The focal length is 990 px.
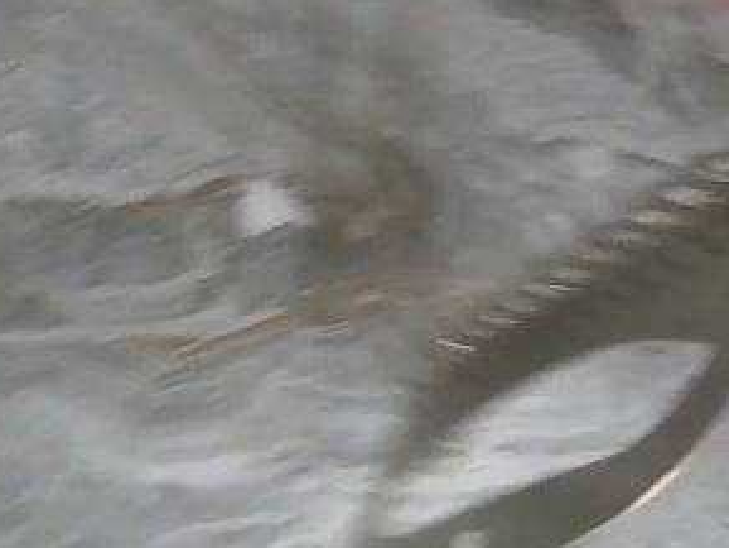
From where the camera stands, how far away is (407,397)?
27.7 centimetres

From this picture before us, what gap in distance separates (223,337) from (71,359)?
0.037 m

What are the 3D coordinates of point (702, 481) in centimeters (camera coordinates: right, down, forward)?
(10.9, 6.7, 30.9)

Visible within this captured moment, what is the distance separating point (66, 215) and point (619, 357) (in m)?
0.171

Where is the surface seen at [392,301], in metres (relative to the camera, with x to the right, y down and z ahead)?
(0.009, 0.008, 0.290)

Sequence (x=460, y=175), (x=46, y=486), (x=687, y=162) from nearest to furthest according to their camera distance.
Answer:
1. (x=46, y=486)
2. (x=460, y=175)
3. (x=687, y=162)

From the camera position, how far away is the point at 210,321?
10.35 inches

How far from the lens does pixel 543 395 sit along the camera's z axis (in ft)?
0.977

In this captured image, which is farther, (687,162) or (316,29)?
(687,162)

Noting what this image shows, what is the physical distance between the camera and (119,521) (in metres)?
0.231

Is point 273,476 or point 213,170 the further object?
point 213,170

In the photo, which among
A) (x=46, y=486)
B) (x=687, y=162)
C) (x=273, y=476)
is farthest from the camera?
(x=687, y=162)

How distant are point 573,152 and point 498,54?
0.151 feet

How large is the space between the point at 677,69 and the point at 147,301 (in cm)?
25.9

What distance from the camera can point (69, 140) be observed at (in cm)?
27.1

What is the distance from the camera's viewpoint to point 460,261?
1.011ft

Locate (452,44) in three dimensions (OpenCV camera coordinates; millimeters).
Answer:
(32, -82, 353)

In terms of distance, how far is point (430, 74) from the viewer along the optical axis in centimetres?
34.2

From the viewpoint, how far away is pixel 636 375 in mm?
317

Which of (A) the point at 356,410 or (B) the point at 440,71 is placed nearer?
(A) the point at 356,410

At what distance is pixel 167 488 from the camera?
0.239 meters

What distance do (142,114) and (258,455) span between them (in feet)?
0.328
